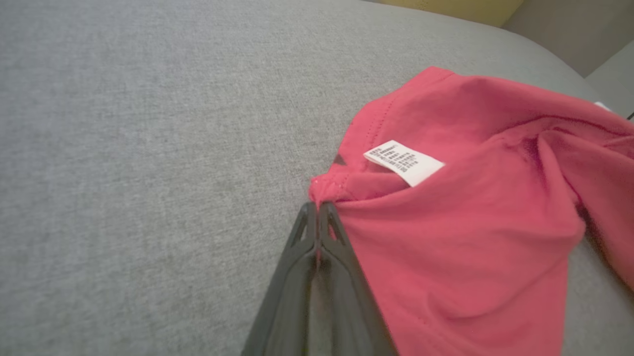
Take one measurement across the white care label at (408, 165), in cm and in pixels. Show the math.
Real span ≈ 3.1 cm
Edge pixels: (374, 148), (429, 176)
Span in pixels = √((429 − 374)² + (176 − 148)²) = 62 px
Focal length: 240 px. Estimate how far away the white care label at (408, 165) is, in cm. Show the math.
Depth = focal length × real span / span in pixels = 240 × 3.1 / 62 = 12.0 cm
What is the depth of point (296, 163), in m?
0.120
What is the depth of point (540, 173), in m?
0.145
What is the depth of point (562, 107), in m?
0.133
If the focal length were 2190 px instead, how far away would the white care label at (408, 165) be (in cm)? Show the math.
Depth = focal length × real span / span in pixels = 2190 × 3.1 / 62 = 109.5 cm
